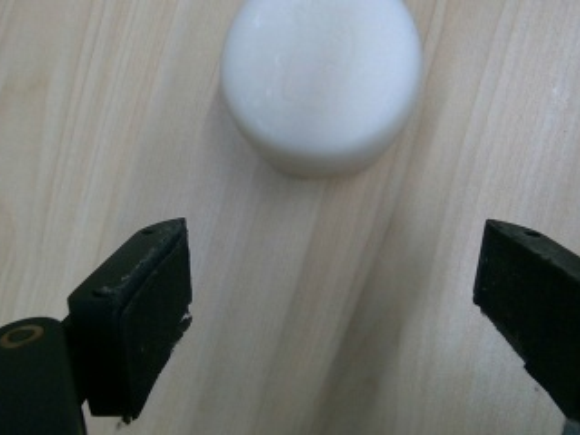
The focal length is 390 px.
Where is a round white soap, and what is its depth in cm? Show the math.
Location: (321, 58)
Opposite edges: (222, 87), (417, 87)
Size in pixels = 417 - 222 = 195 px
True size ~ 6.1 cm
Distance from the camera = focal length * true size / size in pixels = 390 * 6.1 / 195 = 12.2 cm
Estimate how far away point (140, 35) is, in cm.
16.6
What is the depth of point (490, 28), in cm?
14.7
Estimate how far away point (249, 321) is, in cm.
15.6
